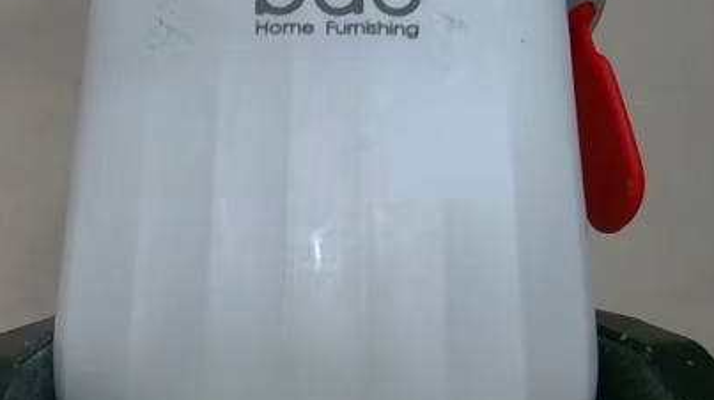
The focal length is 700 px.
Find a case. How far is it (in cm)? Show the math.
Position in the image: (325, 250)
Opposite edges: (66, 234), (586, 257)
Apparent span = sqrt((586 - 66)**2 + (257 - 234)**2) = 521 px
True span ~ 5.8 cm
Depth = focal length * true span / apparent span = 700 * 5.8 / 521 = 7.8 cm
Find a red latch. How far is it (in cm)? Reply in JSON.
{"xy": [605, 124], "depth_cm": 9.2}
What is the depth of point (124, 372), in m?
0.071
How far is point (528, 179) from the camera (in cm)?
7.6
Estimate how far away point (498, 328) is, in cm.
7.0
